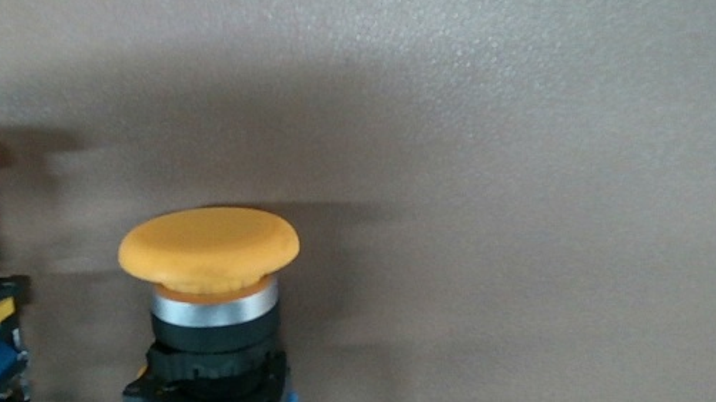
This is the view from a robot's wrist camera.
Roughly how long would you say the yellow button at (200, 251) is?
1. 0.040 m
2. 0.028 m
1.
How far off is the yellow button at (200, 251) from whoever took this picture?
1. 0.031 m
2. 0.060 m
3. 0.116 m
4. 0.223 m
3.
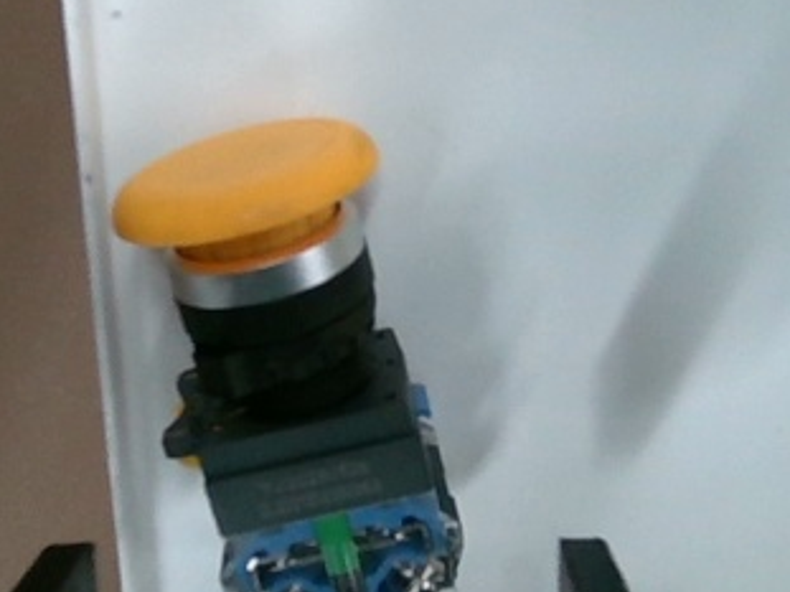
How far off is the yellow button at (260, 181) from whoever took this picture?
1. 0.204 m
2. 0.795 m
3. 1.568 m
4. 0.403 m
1.
